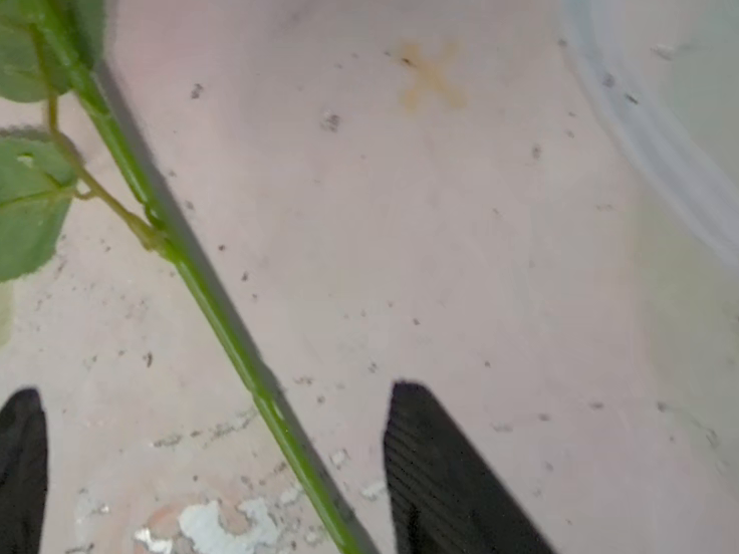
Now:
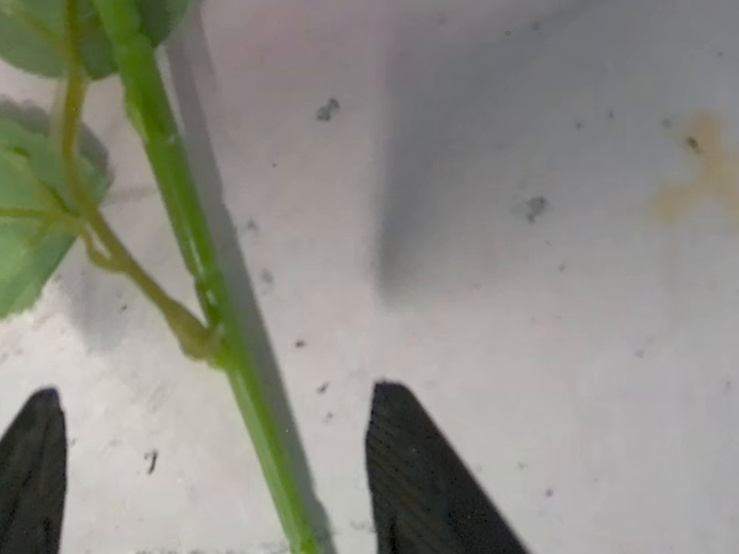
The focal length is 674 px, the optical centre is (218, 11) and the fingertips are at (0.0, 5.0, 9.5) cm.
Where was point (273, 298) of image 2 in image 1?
[197, 219]
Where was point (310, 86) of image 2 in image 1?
[183, 80]
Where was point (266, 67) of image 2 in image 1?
[155, 74]
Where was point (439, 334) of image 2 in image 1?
[305, 220]
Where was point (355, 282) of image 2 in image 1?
[243, 197]
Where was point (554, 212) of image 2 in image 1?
[345, 122]
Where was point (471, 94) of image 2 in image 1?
[273, 63]
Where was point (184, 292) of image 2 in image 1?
[136, 208]
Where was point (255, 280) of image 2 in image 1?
[183, 209]
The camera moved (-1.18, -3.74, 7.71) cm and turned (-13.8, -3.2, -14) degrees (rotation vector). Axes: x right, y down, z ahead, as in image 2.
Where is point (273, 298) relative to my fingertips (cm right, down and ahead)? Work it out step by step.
Same point in image 1: (197, 219)
Lens distortion: small
Corrected for the turn = (197, 219) rotated by (13.8, 3.2, 14) degrees = (206, 46)
Parallax in y = 46 - 298 = -252 px
Pixels from centre = 46 - 11 = 35 px
Depth = (focal length * move down - pixels from centre * move ahead) / parallax = (674 * (-3.74) - 35 * 7.71) / (-252) = (-2520.76 - 269.85) / (-252) = -2790.61 / (-252) = 11.1 cm
Right of the camera: about 0.9 cm
Down from the camera: about 4.4 cm
From the fingertips = (right, down, depth) - fingertips = (0.9, 4.4, 11.1) - (0.0, 5.0, 9.5) = (0.9, -0.6, 1.6) cm
Between the fingers? no
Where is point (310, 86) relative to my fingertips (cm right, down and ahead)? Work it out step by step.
Same point in image 1: (183, 80)
Lens distortion: small
Corrected for the turn = (183, 80) rotated by (13.8, 3.2, 14) degrees = (225, -88)
Parallax in y = -88 - 86 = -174 px
Pixels from centre = -88 - 11 = -99 px
Depth = (focal length * move down - pixels from centre * move ahead) / parallax = (674 * (-3.74) - (-99) * 7.71) / (-174) = (-2520.76 - (-763.29)) / (-174) = -1757.47 / (-174) = 10.1 cm
Right of the camera = (x - centre x) * depth / focal length = (310 - 218) * 10.1 / 674 = 1.4 cm
Down from the camera = (y - centre y) * depth / focal length = (86 - 11) * 10.1 / 674 = 1.1 cm
From the fingertips = (right, down, depth) - fingertips = (1.4, 1.1, 10.1) - (0.0, 5.0, 9.5) = (1.4, -3.9, 0.6) cm
Between the fingers? no
